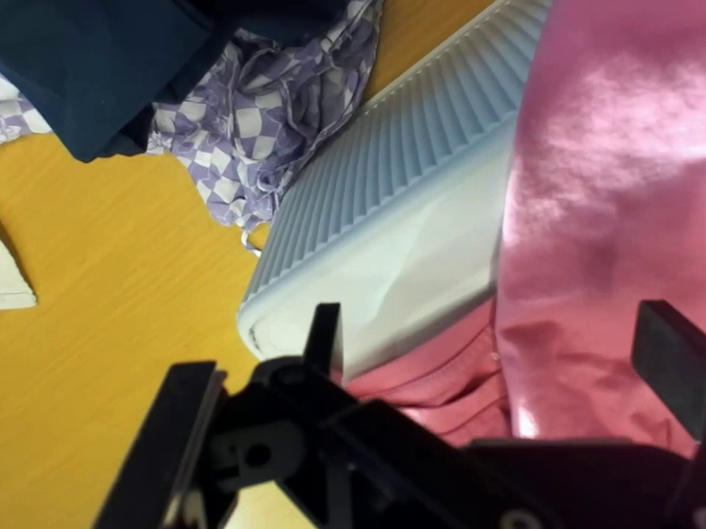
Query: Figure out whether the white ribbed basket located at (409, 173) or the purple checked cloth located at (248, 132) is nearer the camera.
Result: The white ribbed basket.
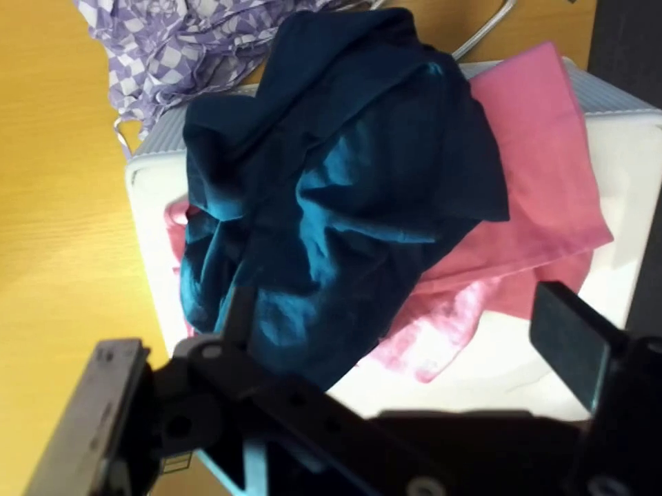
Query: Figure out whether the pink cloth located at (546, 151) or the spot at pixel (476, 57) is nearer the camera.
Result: The pink cloth located at (546, 151).
